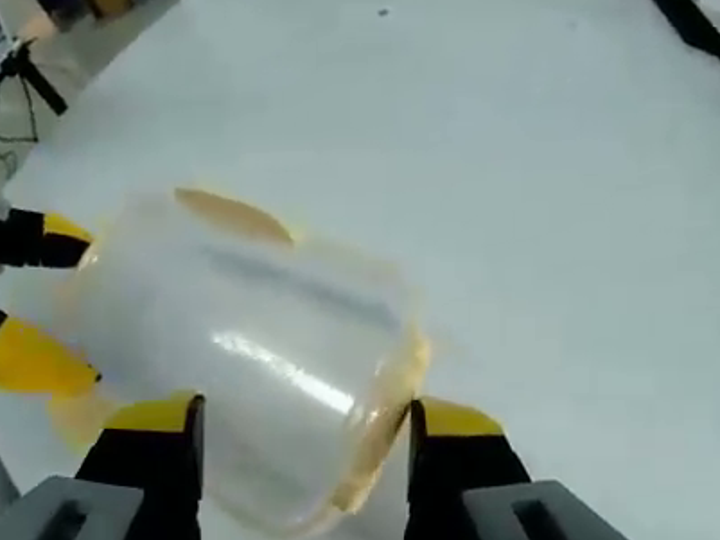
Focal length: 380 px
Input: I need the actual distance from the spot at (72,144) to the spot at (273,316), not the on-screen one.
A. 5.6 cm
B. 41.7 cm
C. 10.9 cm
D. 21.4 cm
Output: B
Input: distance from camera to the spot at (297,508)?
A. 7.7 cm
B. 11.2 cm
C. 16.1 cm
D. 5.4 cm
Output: C
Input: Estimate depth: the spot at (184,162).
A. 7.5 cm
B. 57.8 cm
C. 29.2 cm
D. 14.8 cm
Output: C
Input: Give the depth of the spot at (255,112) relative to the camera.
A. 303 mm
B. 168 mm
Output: A
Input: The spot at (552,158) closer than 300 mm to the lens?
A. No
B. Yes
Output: B
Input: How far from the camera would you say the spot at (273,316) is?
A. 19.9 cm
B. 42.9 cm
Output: A
